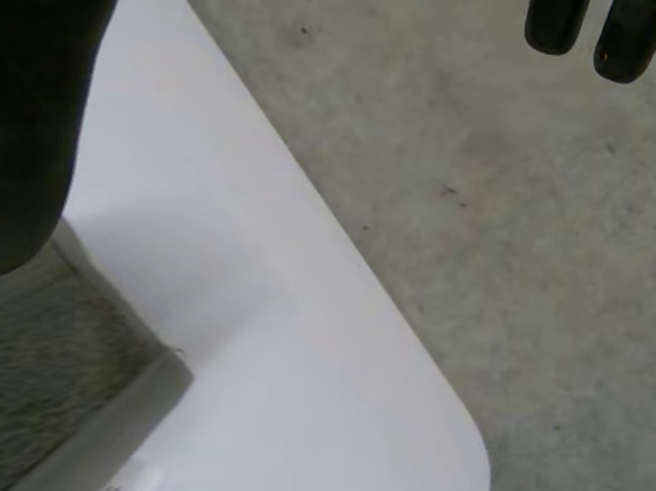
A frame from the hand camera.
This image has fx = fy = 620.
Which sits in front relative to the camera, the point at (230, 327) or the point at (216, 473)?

point at (216, 473)

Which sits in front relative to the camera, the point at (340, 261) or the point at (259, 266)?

point at (259, 266)

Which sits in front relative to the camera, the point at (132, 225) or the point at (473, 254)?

point at (132, 225)

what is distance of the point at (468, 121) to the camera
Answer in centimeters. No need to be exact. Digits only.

54

